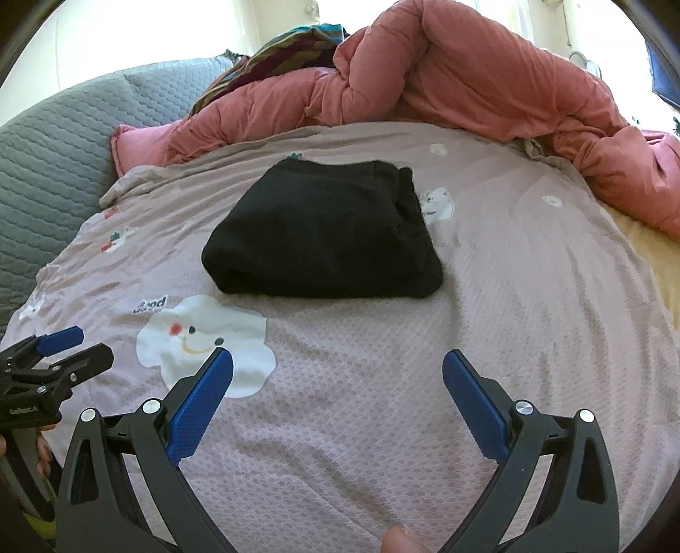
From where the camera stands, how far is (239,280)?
20.8 centimetres

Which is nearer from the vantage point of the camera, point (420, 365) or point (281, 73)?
point (420, 365)

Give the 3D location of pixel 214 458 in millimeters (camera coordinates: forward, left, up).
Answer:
(113, 72, -105)

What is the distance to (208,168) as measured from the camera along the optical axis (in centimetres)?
56.2

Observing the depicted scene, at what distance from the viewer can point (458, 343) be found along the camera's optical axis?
145 millimetres

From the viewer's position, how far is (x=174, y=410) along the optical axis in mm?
64

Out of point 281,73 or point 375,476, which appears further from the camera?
point 281,73

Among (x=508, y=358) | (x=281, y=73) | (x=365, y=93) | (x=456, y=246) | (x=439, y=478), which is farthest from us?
(x=281, y=73)

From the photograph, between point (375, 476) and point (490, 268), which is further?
point (490, 268)

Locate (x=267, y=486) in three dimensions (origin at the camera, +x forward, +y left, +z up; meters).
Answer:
(0.101, 0.037, -0.109)

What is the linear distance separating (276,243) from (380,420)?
14.1 cm

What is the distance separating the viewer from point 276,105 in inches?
20.15

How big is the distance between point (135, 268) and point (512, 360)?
0.455m

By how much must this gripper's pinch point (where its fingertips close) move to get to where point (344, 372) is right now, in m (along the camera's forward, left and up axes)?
(0.020, -0.003, -0.019)

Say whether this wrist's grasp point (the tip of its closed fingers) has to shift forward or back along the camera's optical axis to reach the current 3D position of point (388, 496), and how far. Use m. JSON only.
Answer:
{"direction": "back", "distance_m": 0.038}

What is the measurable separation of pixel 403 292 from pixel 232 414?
0.147 m

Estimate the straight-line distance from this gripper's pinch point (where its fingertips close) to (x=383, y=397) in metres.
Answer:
0.039

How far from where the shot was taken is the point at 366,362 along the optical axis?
15.3cm

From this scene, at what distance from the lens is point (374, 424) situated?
0.404 feet

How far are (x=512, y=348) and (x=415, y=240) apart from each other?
10.6 cm

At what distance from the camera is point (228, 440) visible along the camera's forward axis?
0.404 ft

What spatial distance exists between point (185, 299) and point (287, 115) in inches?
20.35

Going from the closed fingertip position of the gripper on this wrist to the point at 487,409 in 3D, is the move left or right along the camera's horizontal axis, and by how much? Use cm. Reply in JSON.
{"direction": "right", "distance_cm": 4.8}

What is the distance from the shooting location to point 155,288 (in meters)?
0.252

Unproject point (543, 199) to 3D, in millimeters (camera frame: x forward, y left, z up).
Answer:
(277, -298, 117)

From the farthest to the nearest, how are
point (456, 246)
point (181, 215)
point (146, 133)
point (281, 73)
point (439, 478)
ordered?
point (146, 133), point (281, 73), point (181, 215), point (456, 246), point (439, 478)

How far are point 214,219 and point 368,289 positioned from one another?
11.63 inches
